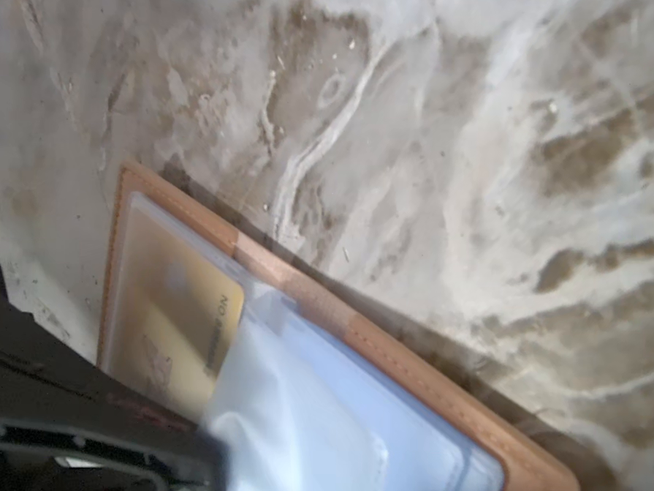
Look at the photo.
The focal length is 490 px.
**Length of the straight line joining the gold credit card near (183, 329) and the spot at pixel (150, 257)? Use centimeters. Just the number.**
2.8

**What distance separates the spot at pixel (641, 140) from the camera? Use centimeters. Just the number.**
7.7

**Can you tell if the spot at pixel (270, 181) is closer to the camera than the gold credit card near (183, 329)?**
yes

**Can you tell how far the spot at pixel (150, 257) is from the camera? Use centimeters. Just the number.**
17.3

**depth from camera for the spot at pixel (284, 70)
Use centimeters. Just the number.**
13.2

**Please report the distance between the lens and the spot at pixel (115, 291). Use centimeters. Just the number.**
19.1

